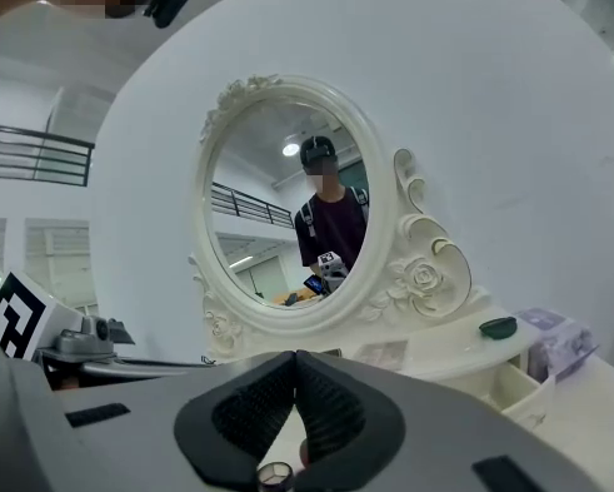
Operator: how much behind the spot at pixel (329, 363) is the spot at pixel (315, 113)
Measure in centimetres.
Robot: 32.3
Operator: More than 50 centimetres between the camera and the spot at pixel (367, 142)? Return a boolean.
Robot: false
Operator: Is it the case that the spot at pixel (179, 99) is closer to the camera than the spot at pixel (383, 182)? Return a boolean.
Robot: false
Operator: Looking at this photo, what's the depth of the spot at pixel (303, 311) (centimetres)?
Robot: 38.4
